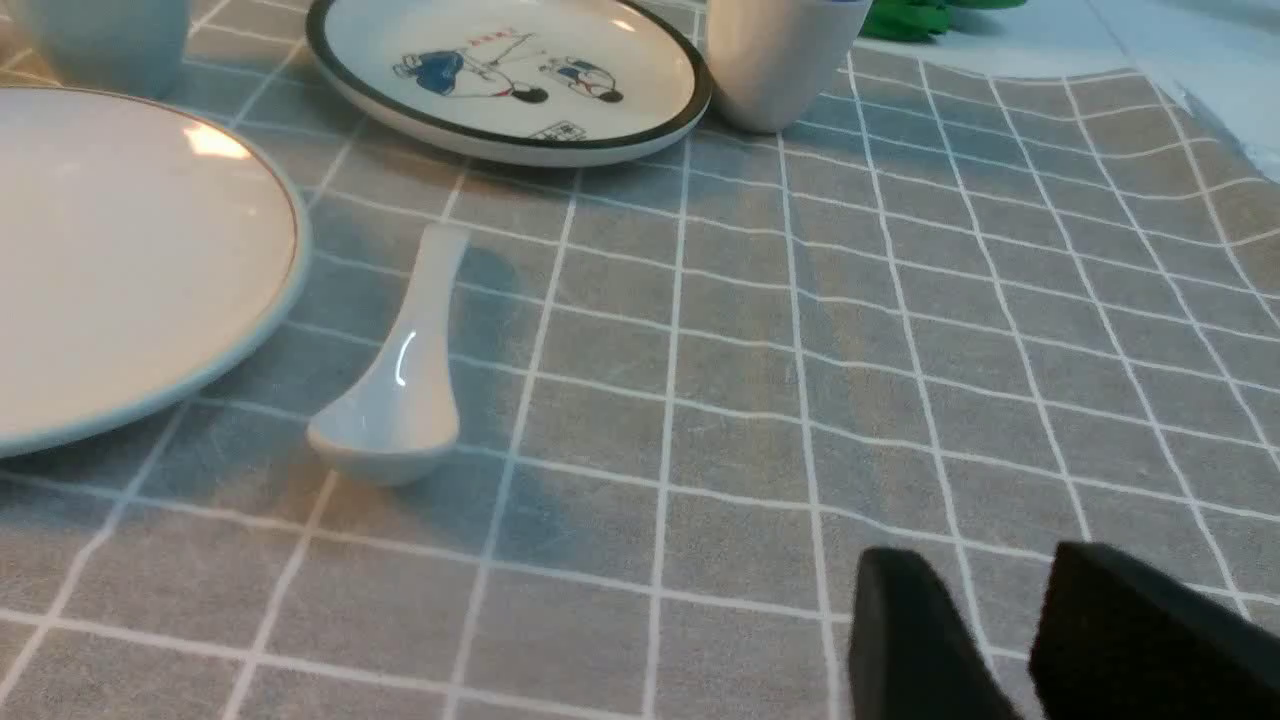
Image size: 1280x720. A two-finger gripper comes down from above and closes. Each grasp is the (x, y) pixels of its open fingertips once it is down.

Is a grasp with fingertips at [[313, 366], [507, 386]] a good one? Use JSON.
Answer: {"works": true}

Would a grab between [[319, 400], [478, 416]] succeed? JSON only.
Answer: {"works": true}

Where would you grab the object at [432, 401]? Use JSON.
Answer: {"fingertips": [[355, 343], [483, 359]]}

